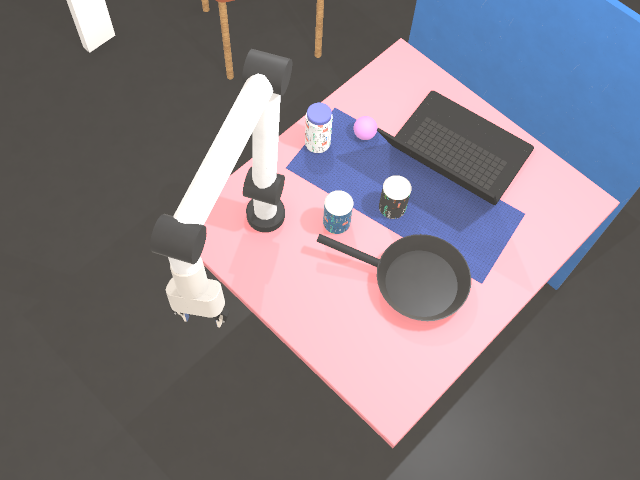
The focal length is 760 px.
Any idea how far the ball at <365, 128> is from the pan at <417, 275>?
~0.44 meters
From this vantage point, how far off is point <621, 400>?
~2.56 meters
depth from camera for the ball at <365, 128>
~2.10 meters
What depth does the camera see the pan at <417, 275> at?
~1.96 meters
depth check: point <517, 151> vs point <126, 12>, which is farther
point <126, 12>
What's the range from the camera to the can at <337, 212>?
~1.92 meters
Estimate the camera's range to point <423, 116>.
~2.18 meters
